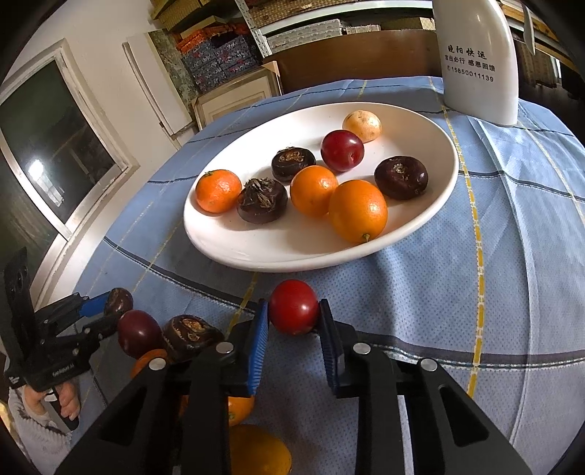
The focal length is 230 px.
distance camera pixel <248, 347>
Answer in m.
0.078 m.
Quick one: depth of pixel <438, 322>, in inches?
4.0 in.
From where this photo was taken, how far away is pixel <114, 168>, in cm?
96.3 cm.
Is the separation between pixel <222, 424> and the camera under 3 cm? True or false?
False.
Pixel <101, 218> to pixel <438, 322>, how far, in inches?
53.3 in.
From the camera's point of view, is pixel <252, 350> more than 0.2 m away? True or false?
False.
